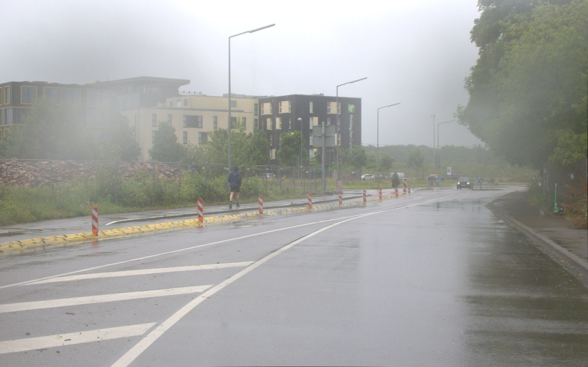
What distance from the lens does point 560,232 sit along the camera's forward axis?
26388 millimetres

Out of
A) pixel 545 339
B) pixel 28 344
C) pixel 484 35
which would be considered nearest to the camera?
pixel 28 344

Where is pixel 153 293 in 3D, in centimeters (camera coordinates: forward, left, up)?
(1277, 169, -138)

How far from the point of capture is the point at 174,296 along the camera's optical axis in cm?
1260

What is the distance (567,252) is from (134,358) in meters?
13.6

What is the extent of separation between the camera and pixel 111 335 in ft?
31.3

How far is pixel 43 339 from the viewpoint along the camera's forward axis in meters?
9.14

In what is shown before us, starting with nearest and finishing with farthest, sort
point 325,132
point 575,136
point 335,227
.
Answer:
1. point 335,227
2. point 575,136
3. point 325,132

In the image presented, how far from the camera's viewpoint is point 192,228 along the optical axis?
30.0 m

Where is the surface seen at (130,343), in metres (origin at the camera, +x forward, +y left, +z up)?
(9.39, 1.45, -1.46)

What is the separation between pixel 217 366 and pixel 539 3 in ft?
119

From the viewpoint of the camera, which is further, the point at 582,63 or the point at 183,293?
the point at 582,63

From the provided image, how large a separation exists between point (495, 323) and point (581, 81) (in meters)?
29.0

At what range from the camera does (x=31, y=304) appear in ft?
37.8

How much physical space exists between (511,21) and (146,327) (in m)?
33.4

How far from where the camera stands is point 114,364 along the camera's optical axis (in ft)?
26.9

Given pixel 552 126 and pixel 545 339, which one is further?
pixel 552 126

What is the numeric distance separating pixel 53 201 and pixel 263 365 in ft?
93.2

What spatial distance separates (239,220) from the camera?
3498 cm

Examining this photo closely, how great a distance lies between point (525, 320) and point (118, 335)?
14.1ft

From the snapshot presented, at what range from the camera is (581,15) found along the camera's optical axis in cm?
3931

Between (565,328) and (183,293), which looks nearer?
(565,328)

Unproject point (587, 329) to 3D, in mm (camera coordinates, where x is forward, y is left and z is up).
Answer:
(10741, -3023, -1521)
